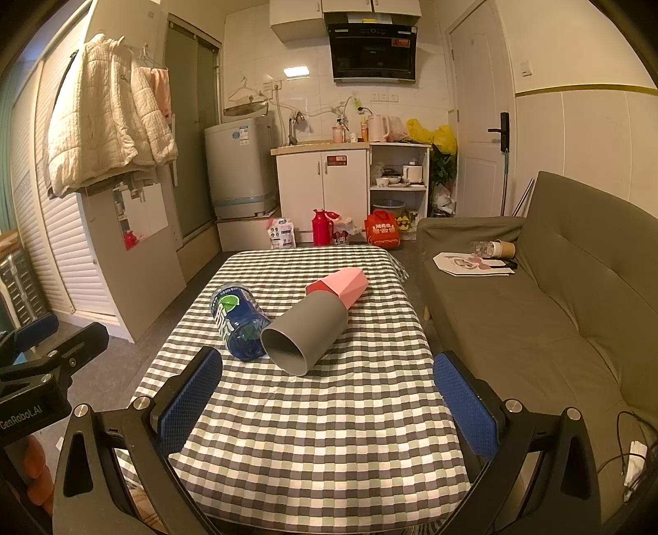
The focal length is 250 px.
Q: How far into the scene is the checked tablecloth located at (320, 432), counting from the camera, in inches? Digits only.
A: 8.7
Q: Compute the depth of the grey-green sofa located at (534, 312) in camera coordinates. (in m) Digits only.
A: 0.634
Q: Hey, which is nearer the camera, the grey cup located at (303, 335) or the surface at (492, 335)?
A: grey cup located at (303, 335)
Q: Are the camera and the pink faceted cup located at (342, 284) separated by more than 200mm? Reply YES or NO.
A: YES
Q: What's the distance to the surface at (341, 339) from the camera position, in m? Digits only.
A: 0.343
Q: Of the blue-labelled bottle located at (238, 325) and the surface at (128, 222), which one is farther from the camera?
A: surface at (128, 222)
